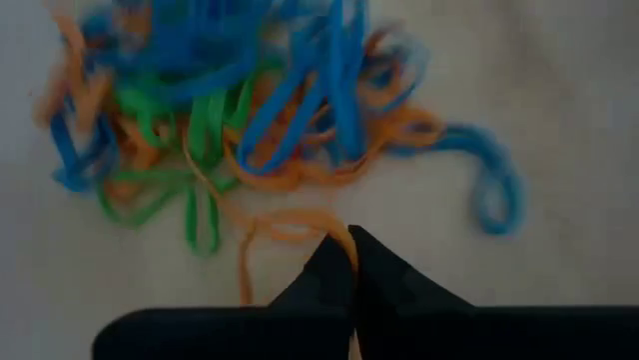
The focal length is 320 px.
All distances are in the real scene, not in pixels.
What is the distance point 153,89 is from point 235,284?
0.295ft

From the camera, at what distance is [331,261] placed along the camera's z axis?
77 millimetres

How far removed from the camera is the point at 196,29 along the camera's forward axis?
0.438 ft

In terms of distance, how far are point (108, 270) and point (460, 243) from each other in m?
0.155

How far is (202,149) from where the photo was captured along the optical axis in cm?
14.2

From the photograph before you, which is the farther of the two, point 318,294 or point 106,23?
point 106,23

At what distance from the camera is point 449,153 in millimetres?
146

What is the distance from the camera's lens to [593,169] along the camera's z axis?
0.139 metres

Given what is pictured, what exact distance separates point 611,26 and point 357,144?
0.139 meters

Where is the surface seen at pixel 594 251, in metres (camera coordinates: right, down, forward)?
(0.112, 0.028, 0.131)

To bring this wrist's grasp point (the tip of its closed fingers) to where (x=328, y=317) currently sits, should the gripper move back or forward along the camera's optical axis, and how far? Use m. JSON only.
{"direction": "back", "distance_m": 0.075}

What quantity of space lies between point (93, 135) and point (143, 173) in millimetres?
29

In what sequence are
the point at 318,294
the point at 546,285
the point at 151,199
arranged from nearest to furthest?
1. the point at 318,294
2. the point at 546,285
3. the point at 151,199

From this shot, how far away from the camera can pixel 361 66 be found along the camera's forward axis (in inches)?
6.09

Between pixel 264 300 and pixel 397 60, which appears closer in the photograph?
pixel 264 300

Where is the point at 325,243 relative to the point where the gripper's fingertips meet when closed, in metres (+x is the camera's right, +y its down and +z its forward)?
(-0.009, -0.002, -0.020)

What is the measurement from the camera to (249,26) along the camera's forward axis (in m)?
0.138

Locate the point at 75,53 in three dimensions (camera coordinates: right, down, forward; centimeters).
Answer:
(-10.4, -5.4, 13.4)

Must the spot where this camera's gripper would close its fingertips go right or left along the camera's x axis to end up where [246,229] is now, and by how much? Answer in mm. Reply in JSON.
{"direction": "left", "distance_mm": 44}

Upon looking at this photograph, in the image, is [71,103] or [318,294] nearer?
[318,294]

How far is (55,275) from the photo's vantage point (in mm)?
145

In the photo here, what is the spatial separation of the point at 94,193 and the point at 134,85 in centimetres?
5.8

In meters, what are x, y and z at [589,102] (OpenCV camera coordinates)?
(0.123, -0.037, 0.147)

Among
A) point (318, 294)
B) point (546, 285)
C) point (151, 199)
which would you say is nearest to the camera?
point (318, 294)

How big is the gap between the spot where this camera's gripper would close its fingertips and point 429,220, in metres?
0.047

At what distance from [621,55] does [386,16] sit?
0.112 meters

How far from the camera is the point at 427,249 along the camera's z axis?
0.447ft
